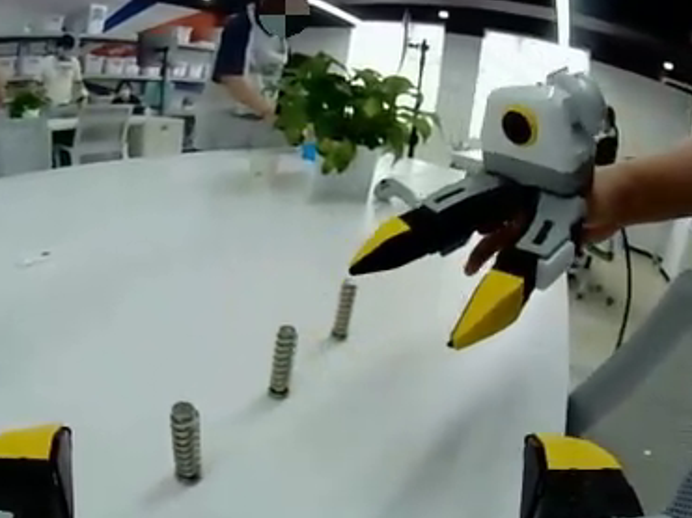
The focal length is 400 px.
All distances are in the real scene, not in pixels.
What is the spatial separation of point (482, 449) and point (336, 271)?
30.6 centimetres

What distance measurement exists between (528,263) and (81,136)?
3.09 meters

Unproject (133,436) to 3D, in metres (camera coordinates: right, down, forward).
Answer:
(-0.130, 0.113, 0.203)

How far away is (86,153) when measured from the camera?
7.915 feet

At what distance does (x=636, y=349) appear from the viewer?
0.905ft

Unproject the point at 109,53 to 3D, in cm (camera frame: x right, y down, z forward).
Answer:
(-301.3, -270.1, 392.9)

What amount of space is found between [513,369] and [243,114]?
1442mm

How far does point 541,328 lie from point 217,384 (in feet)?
1.22

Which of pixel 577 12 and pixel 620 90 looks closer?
pixel 577 12

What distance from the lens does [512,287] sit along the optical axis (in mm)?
185

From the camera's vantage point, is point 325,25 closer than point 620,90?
No

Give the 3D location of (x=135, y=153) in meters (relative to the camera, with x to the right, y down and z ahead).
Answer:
(-1.682, -0.854, 2.770)

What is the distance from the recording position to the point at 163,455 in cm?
19.7

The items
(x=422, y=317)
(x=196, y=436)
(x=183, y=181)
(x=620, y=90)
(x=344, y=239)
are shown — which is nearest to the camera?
(x=196, y=436)

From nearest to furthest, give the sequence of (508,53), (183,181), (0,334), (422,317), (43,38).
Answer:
(0,334) → (422,317) → (183,181) → (43,38) → (508,53)

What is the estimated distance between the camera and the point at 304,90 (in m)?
0.83

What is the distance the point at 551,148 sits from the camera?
0.22 metres

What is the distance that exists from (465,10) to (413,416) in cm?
580.9

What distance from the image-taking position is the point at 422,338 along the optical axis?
0.38 meters

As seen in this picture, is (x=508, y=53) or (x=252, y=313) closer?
(x=252, y=313)

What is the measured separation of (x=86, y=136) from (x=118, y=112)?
1.018 ft

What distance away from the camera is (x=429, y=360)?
34.6cm

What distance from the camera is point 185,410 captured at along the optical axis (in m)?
0.17
